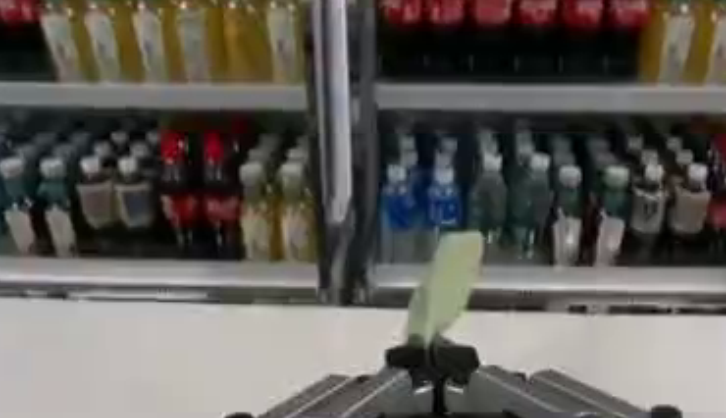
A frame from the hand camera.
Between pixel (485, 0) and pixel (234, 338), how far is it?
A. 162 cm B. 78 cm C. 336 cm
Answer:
B
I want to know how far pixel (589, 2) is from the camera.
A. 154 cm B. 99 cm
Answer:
B
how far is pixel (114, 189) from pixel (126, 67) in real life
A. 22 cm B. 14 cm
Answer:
A
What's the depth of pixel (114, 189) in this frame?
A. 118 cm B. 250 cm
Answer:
A
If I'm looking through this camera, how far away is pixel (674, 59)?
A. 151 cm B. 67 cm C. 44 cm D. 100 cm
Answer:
D
